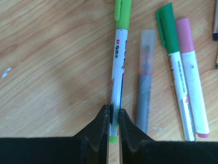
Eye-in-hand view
How far away does the pen barrel near <118, 72> sit from the point where this was shot in mm? No need to be exact.
Answer:
about 139 mm
what is distance of the pink cap near <185, 34> to the camera
Measure in mm. No need to be exact.
Answer:
about 147 mm
Checking: how far is pixel <128, 39> from my camera right now in mm? No need to be exact.
Answer:
about 148 mm
Let me know the depth of pixel <173, 58>. Measure in mm. No need to be exact.
Answer:
about 150 mm
